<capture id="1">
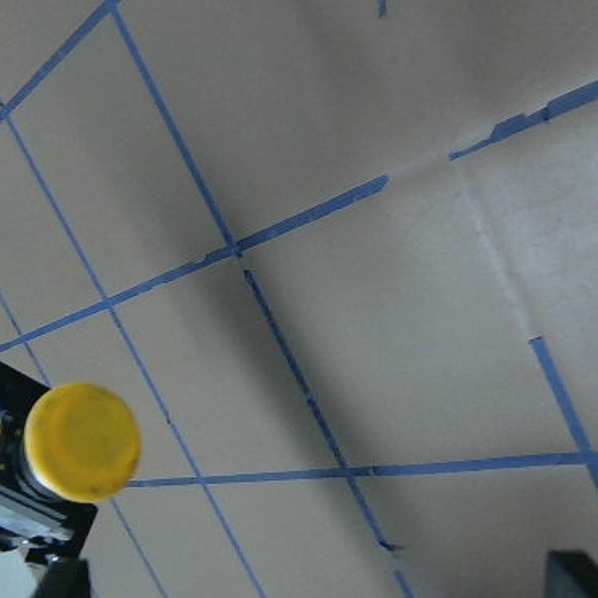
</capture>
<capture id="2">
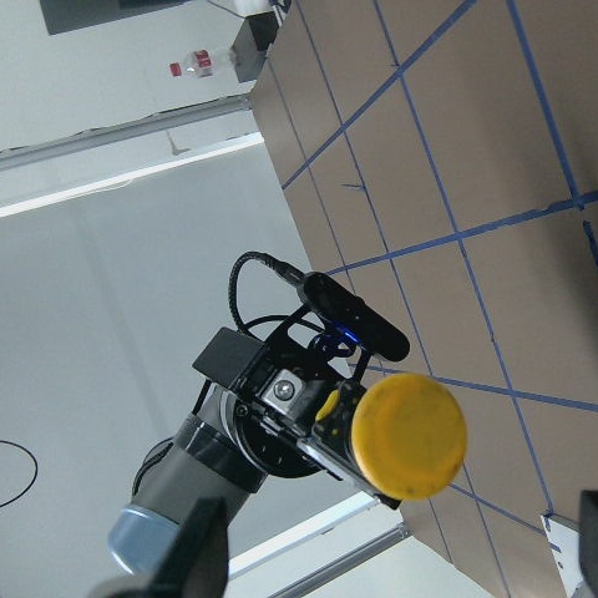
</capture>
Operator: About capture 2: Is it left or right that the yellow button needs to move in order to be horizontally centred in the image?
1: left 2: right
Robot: 1
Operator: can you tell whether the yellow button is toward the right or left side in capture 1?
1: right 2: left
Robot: 2
